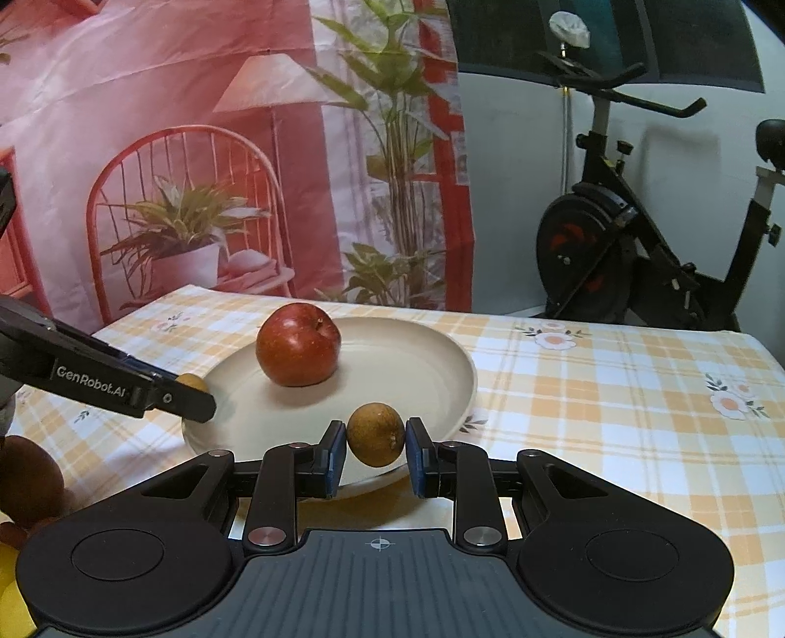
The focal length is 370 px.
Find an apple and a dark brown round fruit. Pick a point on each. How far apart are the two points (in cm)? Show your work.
Apple: pixel (298, 342), depth ≈ 24.6 cm
Dark brown round fruit: pixel (374, 428), depth ≈ 13.6 cm
Gap in the image plane ≈ 6.1 cm
Depth gap = 24.6 − 13.6 = 11.0 cm
Distance = √(gap in the image plane² + depth gap²) = √(6.1² + 11.0²) = 12.6 cm
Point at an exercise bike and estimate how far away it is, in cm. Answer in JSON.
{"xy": [595, 275], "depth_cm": 103.8}
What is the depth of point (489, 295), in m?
1.418
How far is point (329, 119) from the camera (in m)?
0.671
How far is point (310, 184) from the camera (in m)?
0.714
